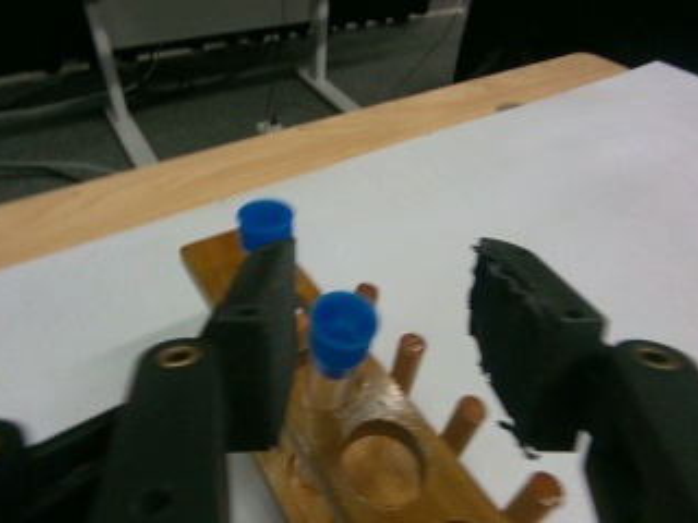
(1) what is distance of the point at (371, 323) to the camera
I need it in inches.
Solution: Approximately 4.4in.
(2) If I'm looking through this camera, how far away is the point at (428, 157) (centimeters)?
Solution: Approximately 39.7cm.
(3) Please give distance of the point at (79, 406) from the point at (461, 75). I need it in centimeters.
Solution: Approximately 160.2cm.
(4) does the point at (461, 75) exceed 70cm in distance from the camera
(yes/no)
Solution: Yes.
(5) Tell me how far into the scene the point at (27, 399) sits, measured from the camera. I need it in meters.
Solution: Approximately 0.217m.
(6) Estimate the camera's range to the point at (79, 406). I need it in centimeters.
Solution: Approximately 21.7cm.
